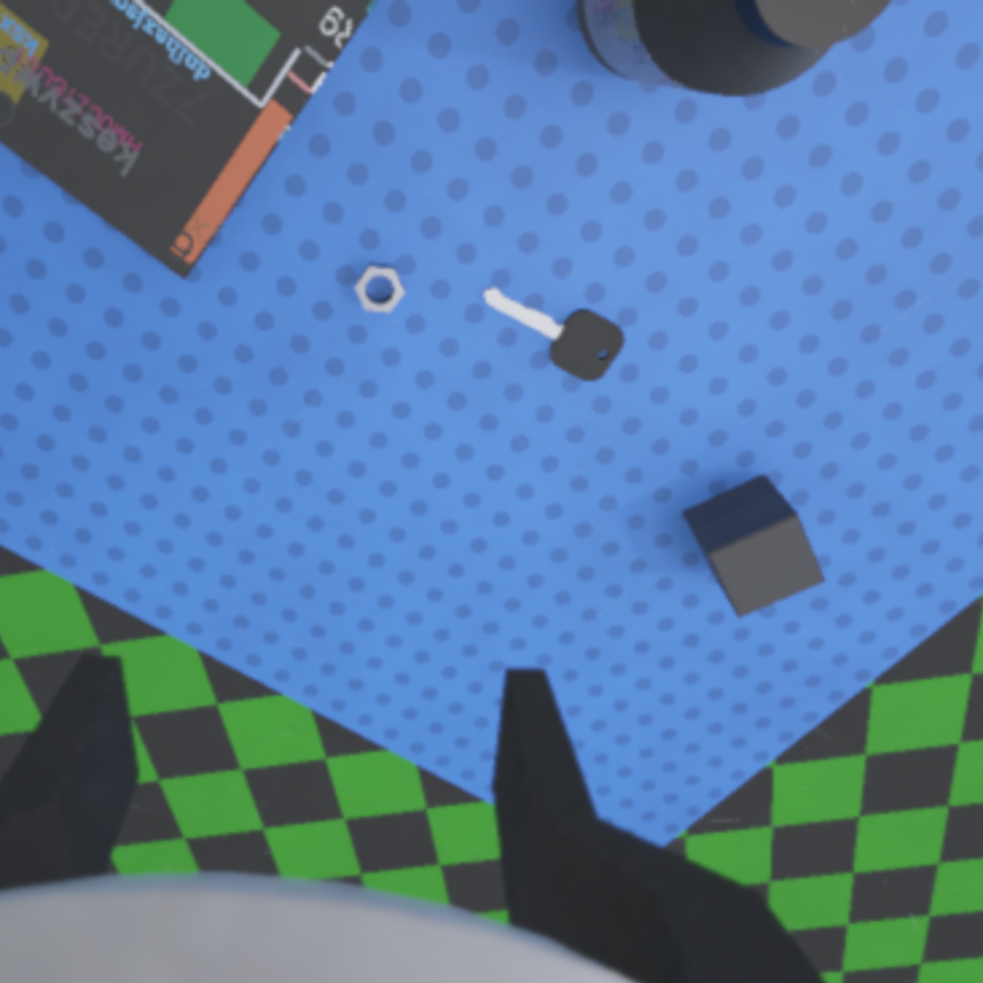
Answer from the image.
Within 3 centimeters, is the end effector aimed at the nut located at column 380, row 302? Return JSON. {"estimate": true}
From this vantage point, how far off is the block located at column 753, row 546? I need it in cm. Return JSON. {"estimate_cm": 33.7}
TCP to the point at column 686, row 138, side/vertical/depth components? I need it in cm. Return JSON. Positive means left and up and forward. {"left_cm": -11.1, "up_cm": 4.7, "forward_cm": 24.4}
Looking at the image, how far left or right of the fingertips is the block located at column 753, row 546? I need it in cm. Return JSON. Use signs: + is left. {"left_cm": -15.1}
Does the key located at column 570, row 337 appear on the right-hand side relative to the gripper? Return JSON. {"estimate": true}
